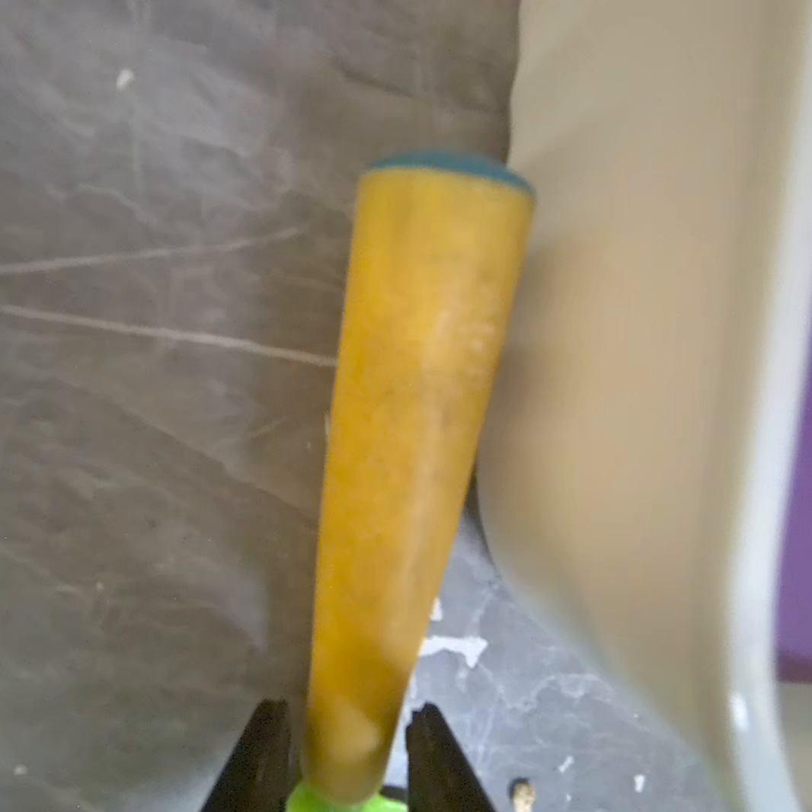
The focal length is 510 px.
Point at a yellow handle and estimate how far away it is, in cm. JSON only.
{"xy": [444, 211], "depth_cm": 6.5}
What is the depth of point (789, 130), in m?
0.05
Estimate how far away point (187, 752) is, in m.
0.10
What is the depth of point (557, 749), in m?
0.13
